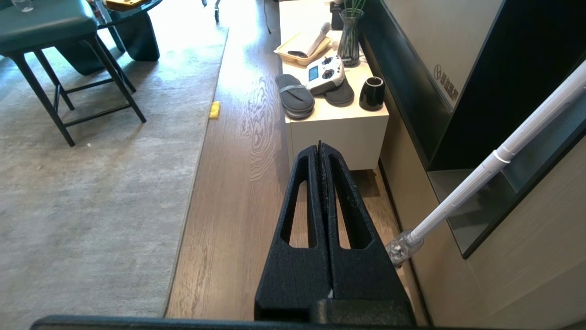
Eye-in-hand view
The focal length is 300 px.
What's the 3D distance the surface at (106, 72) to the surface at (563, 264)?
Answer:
Around 262.2 centimeters.
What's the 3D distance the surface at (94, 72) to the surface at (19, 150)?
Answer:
Around 79.9 centimeters.
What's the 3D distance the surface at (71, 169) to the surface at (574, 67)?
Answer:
Around 201.5 centimeters.
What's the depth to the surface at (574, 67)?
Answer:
Around 66.4 centimeters.
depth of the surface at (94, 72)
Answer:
Around 215.2 centimeters.
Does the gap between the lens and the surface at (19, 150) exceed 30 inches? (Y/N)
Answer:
Y.
